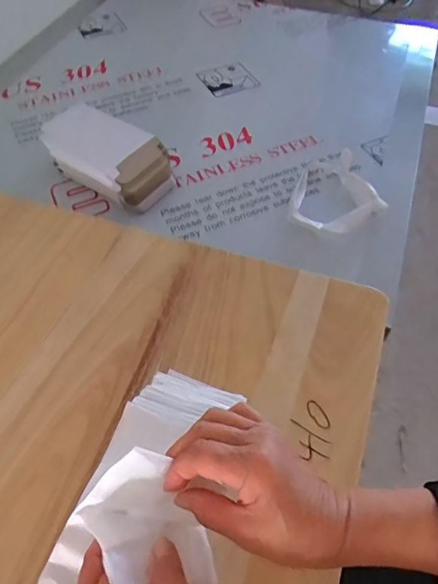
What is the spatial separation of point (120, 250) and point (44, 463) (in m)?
0.24

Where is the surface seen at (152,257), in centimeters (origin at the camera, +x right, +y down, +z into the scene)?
(-7.6, -4.0, 53.3)

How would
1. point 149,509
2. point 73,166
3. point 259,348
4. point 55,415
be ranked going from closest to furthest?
point 149,509 < point 55,415 < point 259,348 < point 73,166

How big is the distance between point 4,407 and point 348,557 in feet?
1.02

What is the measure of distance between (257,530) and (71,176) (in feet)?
1.85

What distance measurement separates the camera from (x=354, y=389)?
0.43 meters

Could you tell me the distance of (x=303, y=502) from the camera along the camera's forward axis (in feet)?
0.94

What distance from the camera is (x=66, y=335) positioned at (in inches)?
18.47

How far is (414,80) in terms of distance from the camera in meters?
0.94

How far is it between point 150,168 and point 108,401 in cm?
35.0

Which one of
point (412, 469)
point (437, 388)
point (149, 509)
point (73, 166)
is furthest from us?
point (437, 388)

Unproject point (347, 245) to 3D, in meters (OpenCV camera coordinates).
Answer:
(0.172, -0.062, 0.625)

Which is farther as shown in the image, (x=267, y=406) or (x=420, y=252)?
(x=420, y=252)

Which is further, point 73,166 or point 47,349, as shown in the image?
point 73,166

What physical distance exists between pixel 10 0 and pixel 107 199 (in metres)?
0.86

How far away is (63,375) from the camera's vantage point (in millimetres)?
443

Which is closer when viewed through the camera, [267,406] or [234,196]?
[267,406]

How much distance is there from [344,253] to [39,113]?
568mm

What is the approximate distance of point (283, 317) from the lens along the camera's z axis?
484mm

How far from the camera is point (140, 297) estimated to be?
50.2 cm

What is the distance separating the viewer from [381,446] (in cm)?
89.7

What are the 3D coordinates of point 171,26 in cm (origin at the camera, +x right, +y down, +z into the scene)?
(-10.2, -57.3, 100.8)

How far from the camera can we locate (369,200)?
642 mm
